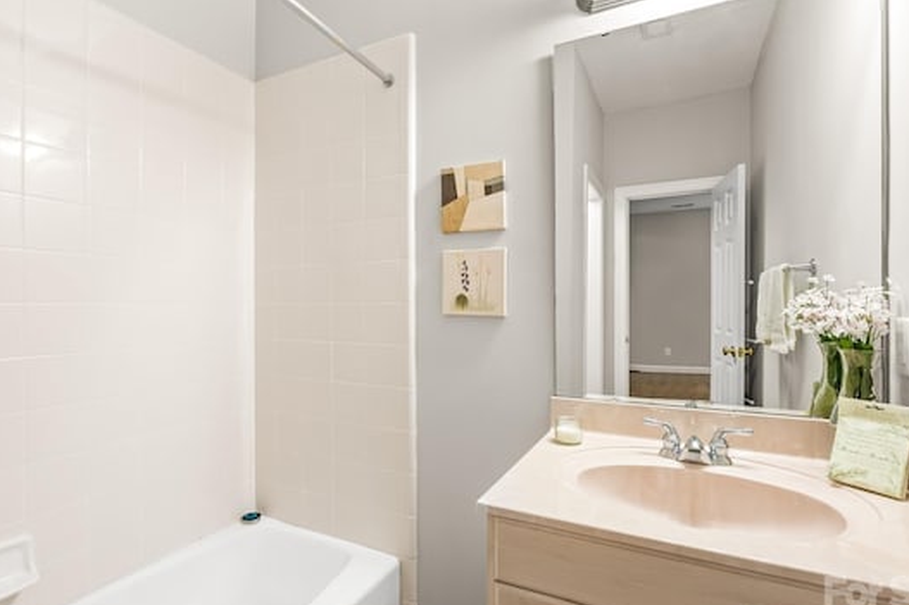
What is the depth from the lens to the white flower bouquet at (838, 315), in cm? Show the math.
Edges: (787, 305), (890, 326)
Physical size across the line of sight ~ 22.1 cm
Size in pixels = sqrt((890 - 787)**2 + (326 - 305)**2) = 105 px
Focal length ~ 490 px
Distance = focal length * physical size / size in pixels = 490 * 22.1 / 105 = 103.1 cm
